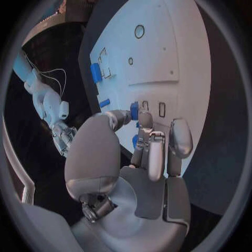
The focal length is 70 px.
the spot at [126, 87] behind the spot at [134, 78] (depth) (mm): 32
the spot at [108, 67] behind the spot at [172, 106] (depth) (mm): 58
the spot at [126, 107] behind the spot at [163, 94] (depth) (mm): 86
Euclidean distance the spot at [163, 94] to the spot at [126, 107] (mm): 109
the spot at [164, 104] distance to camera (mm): 116
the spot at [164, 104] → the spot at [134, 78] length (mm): 76
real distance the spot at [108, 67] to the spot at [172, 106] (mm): 174
